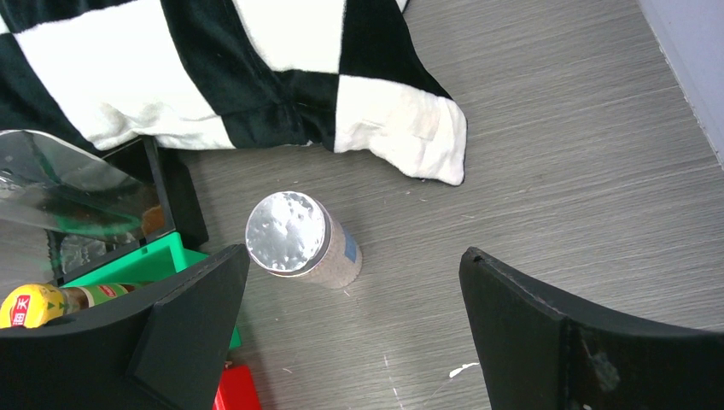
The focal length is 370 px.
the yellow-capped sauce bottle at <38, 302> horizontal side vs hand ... left
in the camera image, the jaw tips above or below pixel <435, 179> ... below
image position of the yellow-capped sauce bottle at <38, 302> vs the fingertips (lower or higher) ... lower
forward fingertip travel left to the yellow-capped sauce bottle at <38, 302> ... 1.3cm
